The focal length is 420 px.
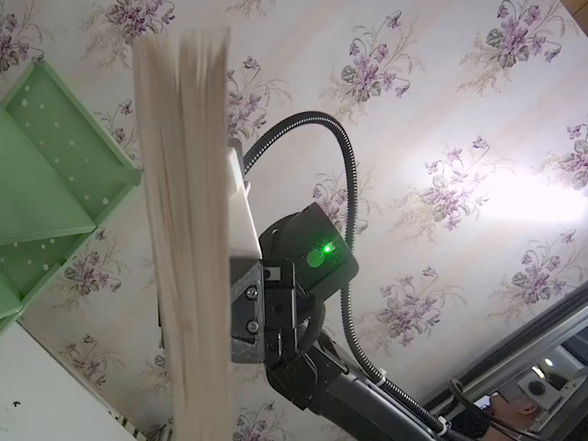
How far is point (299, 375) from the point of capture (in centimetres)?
38.7

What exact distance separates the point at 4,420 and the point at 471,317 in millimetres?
776

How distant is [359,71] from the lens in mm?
730

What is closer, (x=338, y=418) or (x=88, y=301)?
(x=338, y=418)

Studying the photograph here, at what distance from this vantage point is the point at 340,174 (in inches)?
29.81

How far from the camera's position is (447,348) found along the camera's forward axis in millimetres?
828

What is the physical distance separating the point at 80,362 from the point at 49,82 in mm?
513

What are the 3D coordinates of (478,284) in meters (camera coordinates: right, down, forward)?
(0.308, 0.108, 0.811)

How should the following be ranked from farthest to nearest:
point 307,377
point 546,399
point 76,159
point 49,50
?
point 546,399 → point 49,50 → point 76,159 → point 307,377

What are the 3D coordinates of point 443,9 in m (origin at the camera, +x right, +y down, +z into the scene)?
(0.213, -0.293, 0.728)

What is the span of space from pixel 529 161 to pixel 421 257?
0.21 m

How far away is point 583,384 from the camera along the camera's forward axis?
2.349 feet

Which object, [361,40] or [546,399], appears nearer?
[361,40]

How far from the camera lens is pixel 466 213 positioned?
0.79 metres

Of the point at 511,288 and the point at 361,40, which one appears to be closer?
the point at 361,40

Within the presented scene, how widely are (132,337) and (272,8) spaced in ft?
1.93

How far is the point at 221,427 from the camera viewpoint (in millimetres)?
71

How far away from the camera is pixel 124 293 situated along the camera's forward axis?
0.74 meters

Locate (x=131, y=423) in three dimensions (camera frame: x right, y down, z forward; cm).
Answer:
(-33.1, 38.9, 79.1)

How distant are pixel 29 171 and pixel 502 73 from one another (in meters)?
0.70

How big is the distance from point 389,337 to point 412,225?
19.7cm

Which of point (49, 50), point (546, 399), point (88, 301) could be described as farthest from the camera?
point (546, 399)

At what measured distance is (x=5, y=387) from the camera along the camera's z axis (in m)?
0.53
